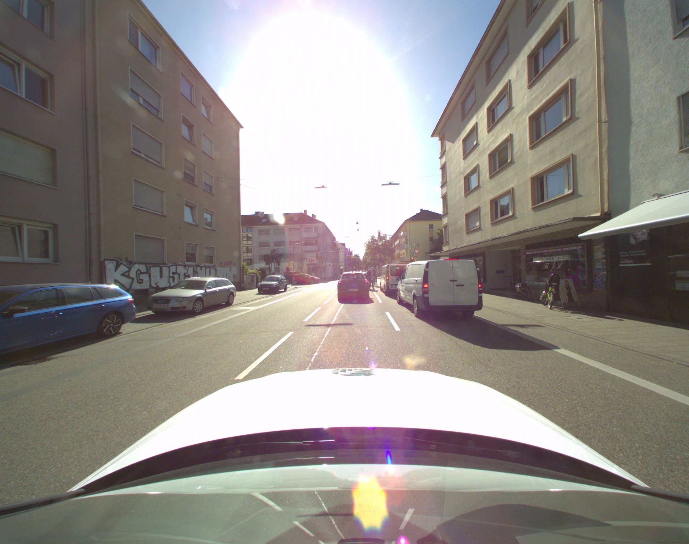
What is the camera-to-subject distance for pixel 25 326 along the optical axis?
5.21m

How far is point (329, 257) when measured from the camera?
67035mm

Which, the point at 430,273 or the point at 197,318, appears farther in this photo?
the point at 197,318

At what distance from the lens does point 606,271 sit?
829cm

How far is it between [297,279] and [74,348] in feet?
101

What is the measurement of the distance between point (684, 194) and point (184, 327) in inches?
531

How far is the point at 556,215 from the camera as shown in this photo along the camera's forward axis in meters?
10.4

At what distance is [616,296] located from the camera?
311 inches

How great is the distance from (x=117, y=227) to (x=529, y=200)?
1927 centimetres

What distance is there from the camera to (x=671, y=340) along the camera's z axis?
5.20 metres

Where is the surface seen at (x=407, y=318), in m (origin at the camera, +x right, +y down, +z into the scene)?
(1.88, 1.52, 8.28)

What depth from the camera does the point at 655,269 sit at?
690 centimetres

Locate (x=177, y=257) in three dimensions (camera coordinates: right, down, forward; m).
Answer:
(-10.57, -0.79, 15.85)

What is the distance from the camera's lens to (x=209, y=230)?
63.2ft

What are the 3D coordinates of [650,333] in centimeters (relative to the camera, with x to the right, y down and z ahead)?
(667, 138, 571)

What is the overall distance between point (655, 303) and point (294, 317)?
10422 mm

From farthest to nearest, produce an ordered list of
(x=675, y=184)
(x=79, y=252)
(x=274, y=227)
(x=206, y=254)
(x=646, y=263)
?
(x=274, y=227), (x=206, y=254), (x=79, y=252), (x=646, y=263), (x=675, y=184)

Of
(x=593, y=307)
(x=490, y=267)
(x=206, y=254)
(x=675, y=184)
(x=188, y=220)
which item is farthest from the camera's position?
(x=206, y=254)

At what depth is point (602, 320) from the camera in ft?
23.4

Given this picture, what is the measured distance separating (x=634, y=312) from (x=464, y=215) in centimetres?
1312

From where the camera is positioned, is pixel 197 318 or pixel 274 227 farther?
pixel 274 227

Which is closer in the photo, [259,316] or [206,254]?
[259,316]

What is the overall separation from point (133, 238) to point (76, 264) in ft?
9.70
